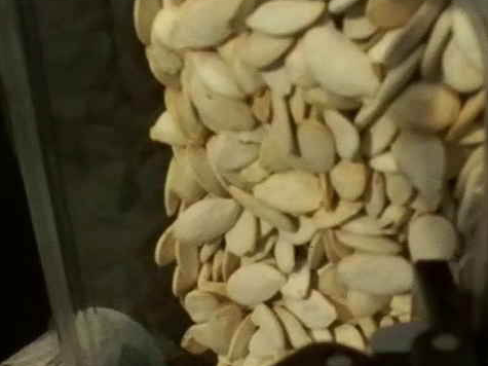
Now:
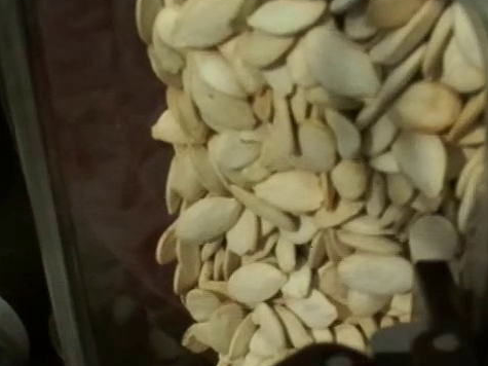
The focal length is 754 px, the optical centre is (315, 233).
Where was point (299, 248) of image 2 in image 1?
moved
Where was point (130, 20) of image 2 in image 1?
moved
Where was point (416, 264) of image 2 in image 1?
moved
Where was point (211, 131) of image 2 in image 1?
moved
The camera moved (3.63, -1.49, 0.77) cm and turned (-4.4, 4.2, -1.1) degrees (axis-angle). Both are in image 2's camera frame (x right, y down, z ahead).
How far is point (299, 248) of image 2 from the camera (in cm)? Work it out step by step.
In image 1: it moved, so can't triangulate
Estimated depth: about 19.6 cm
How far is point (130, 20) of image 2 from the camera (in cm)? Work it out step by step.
In image 1: it moved, so can't triangulate
Estimated depth: about 18.1 cm
